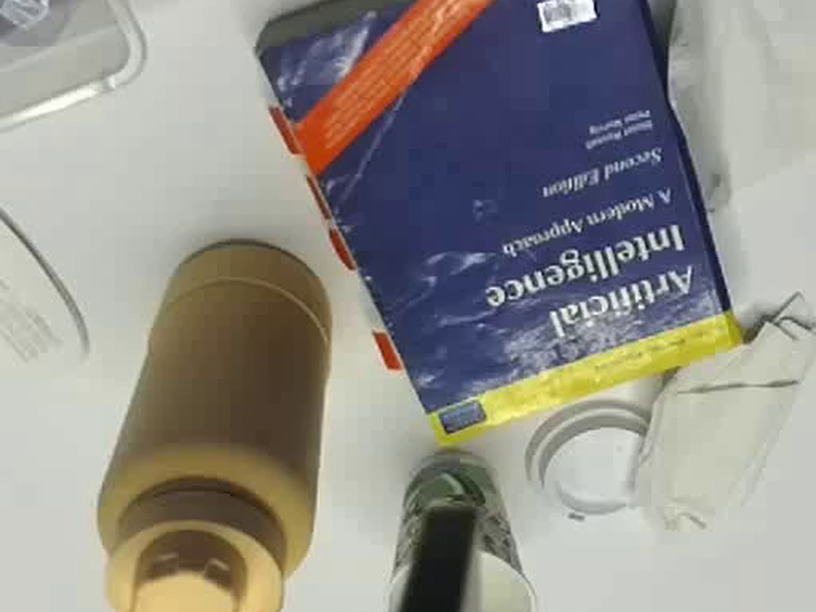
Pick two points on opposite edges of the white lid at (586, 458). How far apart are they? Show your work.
Physical size ~ 7.0 cm
Endpoints: (529, 449), (637, 467)
Apparent size = sqrt((637 - 529)**2 + (467 - 449)**2) = 109 px
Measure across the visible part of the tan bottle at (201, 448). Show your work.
Physical size ~ 8.8 cm
Endpoints: (125, 424), (315, 485)
Apparent size = sqrt((315 - 125)**2 + (485 - 424)**2) = 200 px
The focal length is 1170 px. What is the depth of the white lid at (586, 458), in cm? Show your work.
Depth = focal length * physical size / apparent size = 1170 * 7.0 / 109 = 75.1 cm
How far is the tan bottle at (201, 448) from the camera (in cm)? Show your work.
Depth = focal length * physical size / apparent size = 1170 * 8.8 / 200 = 51.5 cm
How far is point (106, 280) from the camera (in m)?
0.649
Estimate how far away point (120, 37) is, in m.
0.506
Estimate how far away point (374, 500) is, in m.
0.754
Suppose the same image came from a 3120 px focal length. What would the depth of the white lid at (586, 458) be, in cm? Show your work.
Depth = focal length * physical size / apparent size = 3120 * 7.0 / 109 = 200.4 cm
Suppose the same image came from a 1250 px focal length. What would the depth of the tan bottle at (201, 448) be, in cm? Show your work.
Depth = focal length * physical size / apparent size = 1250 * 8.8 / 200 = 55.0 cm
